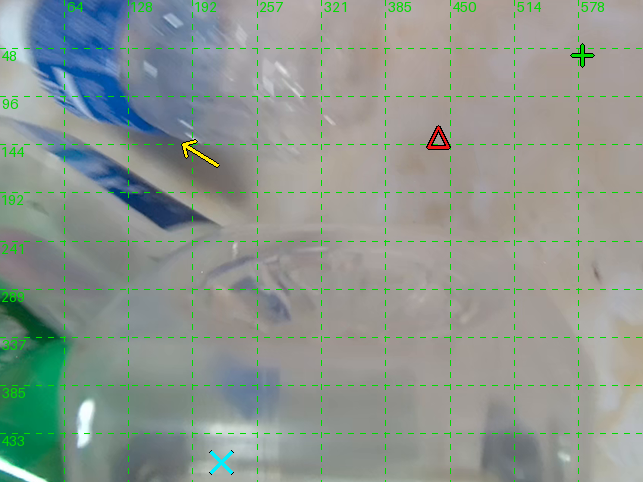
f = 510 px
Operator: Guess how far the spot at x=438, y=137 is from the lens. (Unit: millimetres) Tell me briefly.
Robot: 191 millimetres or so.
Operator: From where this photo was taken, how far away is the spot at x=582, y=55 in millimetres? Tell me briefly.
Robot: Looks like 173 millimetres.
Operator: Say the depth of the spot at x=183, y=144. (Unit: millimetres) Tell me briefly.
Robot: 232 millimetres from the camera.
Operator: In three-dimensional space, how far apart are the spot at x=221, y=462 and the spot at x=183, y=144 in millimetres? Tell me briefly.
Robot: About 178 millimetres apart.
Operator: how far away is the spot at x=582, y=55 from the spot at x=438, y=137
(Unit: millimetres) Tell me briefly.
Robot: Just about 58 millimetres.
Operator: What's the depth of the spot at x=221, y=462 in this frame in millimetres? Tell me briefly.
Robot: Looks like 76 millimetres.
